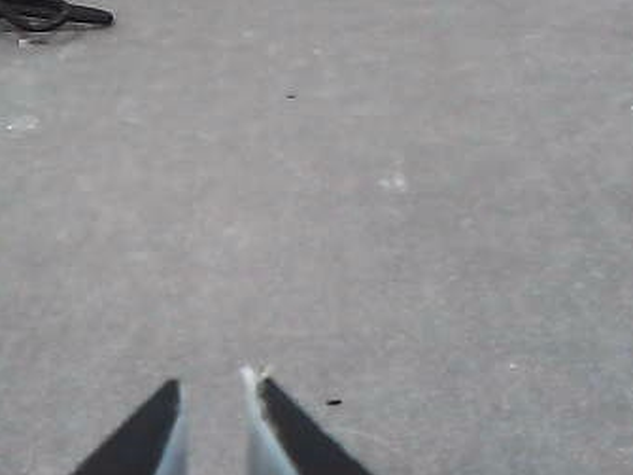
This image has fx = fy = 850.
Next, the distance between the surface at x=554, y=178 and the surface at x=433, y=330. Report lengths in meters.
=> 0.133m
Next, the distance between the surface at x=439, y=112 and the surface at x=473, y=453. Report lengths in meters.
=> 0.242m
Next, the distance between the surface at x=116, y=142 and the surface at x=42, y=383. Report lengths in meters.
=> 0.178m
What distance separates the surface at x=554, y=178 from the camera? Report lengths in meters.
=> 0.422m
